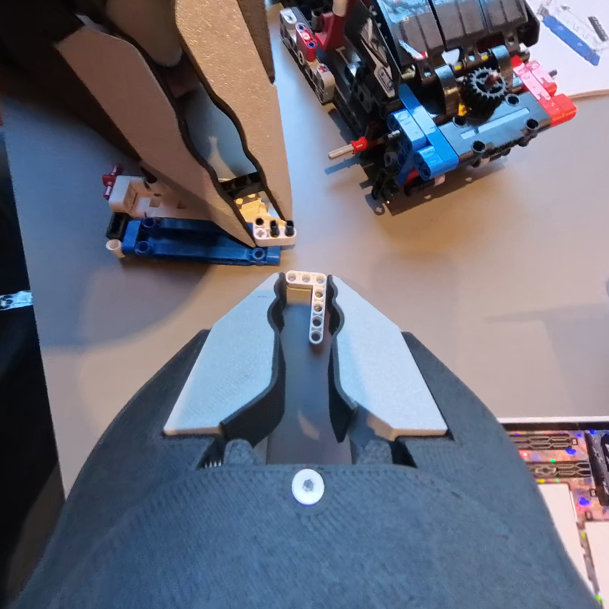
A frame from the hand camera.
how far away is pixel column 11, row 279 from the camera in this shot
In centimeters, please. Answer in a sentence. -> The range from the camera to pixel column 11, row 279 is 20.2 centimeters.
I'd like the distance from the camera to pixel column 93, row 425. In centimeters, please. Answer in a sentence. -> The depth of pixel column 93, row 425 is 13.8 centimeters.
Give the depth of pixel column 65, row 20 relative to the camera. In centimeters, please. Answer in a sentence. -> The z-distance from the camera to pixel column 65, row 20 is 9.4 centimeters.
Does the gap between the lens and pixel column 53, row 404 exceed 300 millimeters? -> no
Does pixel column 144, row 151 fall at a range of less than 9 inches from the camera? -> yes
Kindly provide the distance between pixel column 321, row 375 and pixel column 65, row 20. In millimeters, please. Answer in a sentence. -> A string stretched from pixel column 321, row 375 to pixel column 65, row 20 would measure 175 millimeters.
